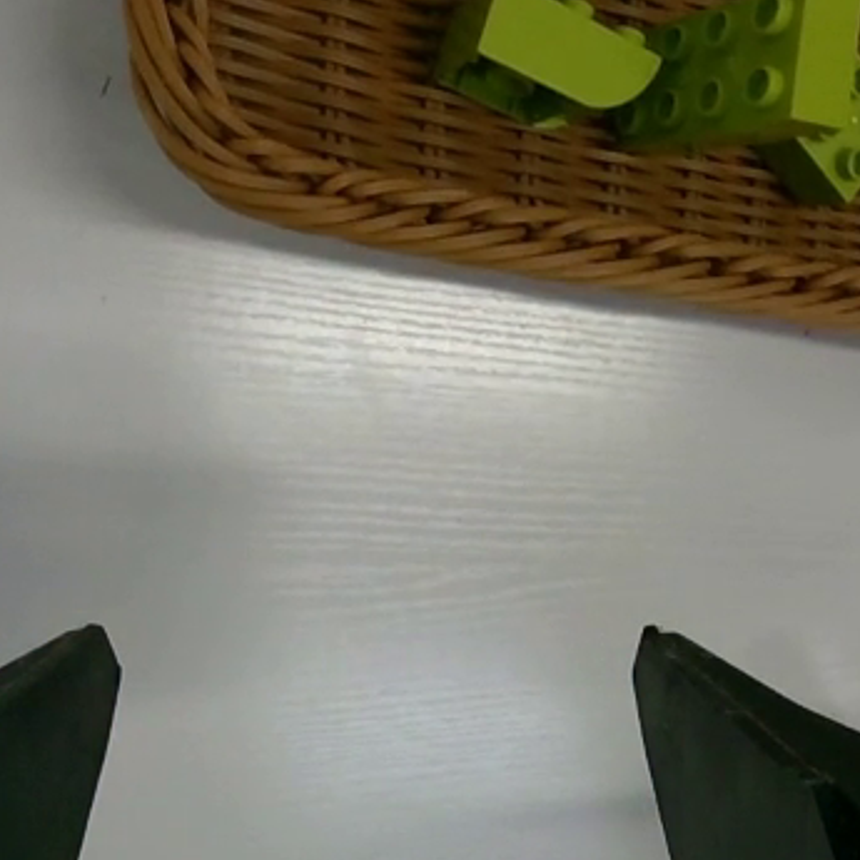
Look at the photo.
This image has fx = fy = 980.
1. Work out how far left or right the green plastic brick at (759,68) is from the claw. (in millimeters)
right: 89 millimeters
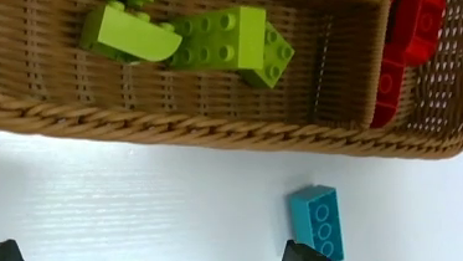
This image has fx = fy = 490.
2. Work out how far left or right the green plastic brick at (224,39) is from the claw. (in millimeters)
right: 36 millimeters
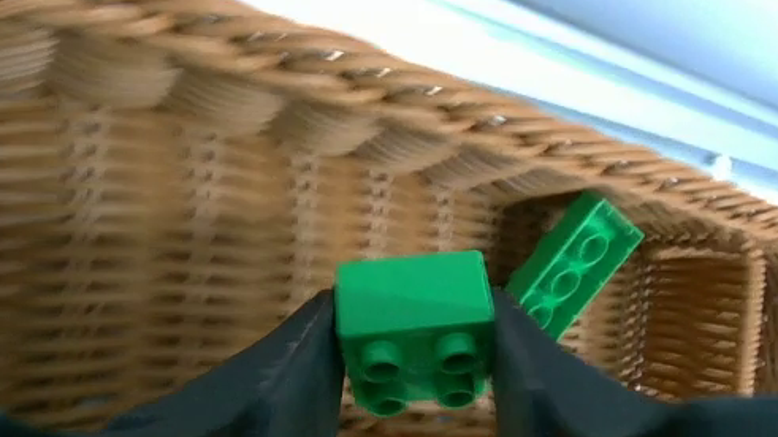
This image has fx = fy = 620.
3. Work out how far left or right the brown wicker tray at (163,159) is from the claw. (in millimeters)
left: 67 millimeters
